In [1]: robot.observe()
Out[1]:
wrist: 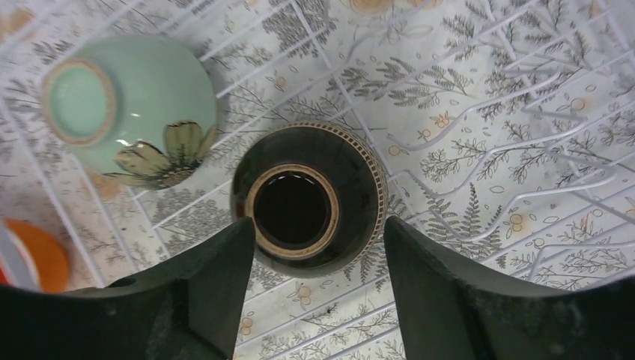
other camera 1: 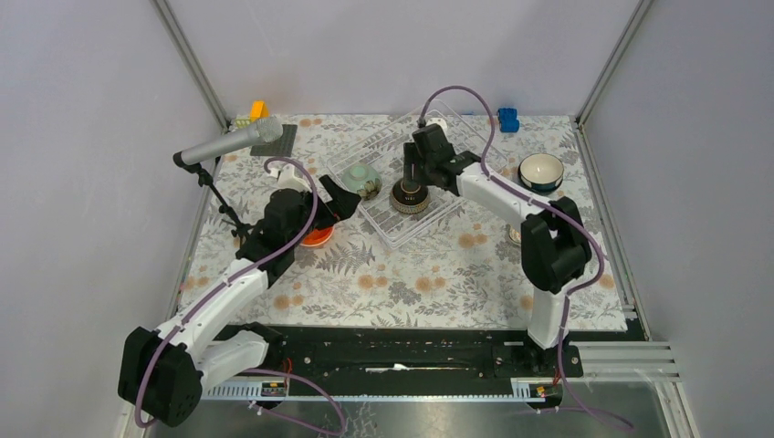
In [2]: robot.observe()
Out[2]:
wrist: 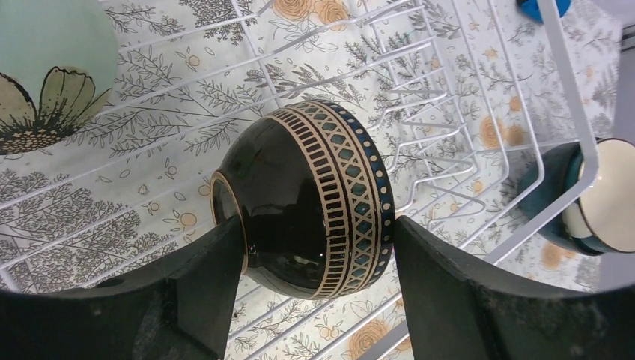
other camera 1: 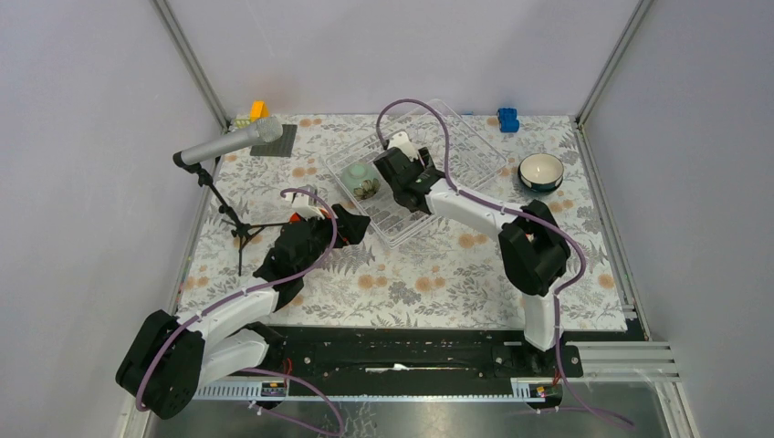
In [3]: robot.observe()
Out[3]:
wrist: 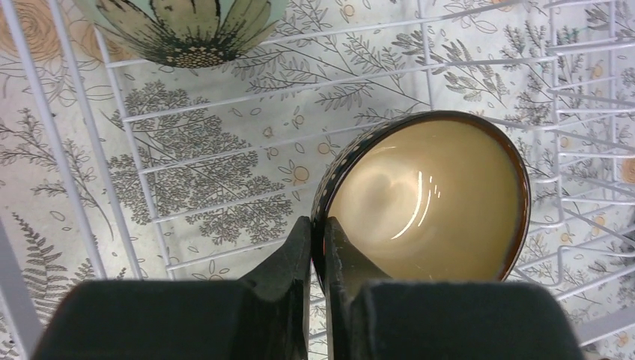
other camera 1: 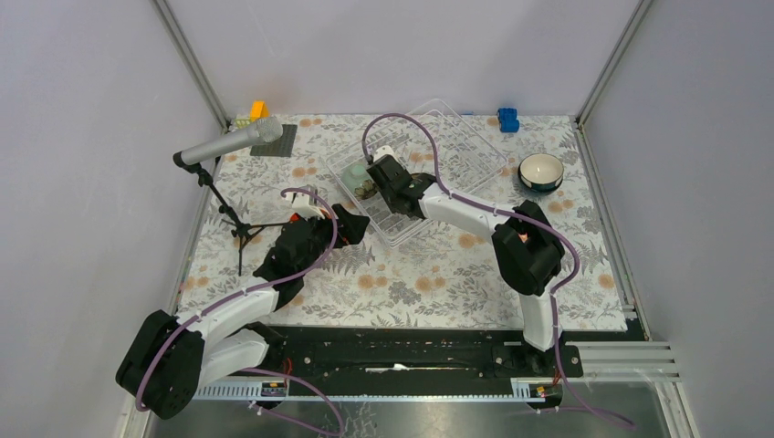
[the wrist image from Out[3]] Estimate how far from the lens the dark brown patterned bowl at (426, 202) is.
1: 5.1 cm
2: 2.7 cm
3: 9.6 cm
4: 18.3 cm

4

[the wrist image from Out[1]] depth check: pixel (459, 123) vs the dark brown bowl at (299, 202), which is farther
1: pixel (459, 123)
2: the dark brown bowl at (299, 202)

1

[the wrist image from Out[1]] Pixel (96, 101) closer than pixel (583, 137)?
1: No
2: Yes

2

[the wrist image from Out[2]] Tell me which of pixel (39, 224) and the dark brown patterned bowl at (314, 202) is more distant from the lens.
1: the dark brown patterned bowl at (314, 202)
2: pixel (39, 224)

2

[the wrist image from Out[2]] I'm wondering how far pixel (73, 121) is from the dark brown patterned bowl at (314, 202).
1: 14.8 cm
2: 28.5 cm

1

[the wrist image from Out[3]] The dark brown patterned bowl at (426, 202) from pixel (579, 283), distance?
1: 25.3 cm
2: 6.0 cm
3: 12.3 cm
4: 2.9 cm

1

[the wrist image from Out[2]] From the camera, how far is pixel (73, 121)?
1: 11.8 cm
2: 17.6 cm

2

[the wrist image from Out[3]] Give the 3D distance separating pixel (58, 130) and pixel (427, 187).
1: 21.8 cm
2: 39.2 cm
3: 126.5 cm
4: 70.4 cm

1

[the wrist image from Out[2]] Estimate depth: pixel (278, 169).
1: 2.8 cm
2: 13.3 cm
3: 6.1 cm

2

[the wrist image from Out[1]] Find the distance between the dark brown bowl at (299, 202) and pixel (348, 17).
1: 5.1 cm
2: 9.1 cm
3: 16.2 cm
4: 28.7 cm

3

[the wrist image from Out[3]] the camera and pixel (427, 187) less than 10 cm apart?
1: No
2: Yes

1

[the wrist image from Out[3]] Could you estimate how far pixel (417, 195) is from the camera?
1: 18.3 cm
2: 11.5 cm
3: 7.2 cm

1

